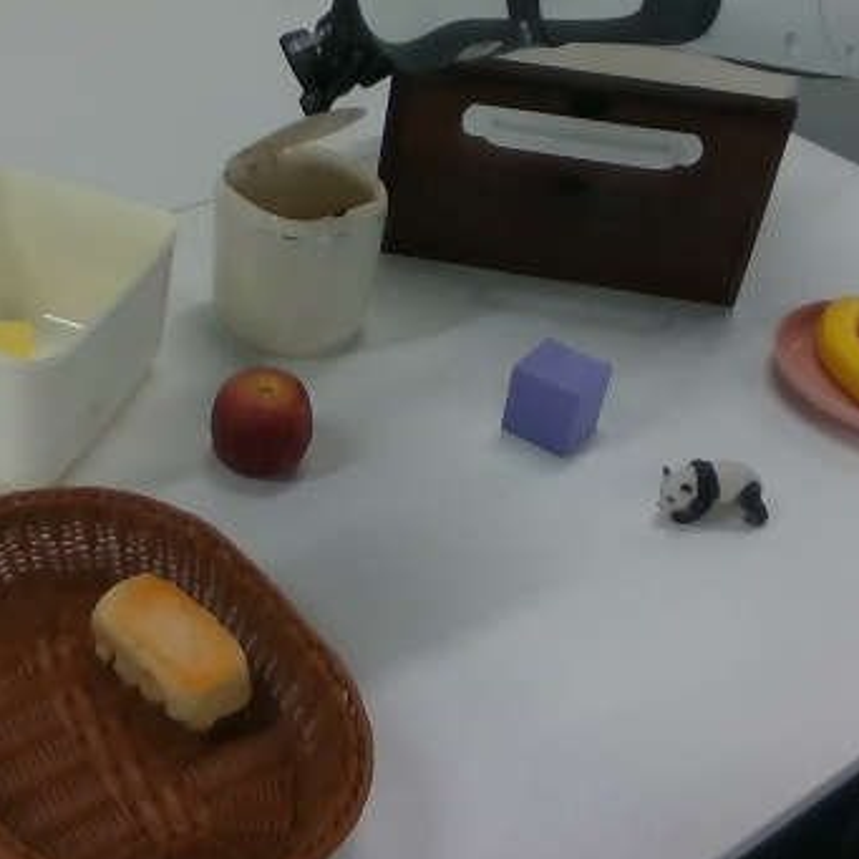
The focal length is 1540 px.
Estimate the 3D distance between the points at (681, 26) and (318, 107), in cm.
46.7
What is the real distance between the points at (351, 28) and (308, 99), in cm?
11.3
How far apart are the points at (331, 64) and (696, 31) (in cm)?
42.8
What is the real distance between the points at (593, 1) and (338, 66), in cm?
37.2
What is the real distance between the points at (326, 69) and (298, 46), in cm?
6.4
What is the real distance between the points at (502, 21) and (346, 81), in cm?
34.1
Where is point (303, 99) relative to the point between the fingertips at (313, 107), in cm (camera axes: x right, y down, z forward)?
-0.8, -0.4, -1.5
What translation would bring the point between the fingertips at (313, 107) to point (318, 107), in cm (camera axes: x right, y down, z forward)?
0.4, 0.3, -1.9
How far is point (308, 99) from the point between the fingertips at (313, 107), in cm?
2.4
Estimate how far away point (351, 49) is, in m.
1.150
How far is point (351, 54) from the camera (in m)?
1.151
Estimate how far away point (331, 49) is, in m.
1.149
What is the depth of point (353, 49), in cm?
114.9
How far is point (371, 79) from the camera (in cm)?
121.4
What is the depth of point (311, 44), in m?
1.144
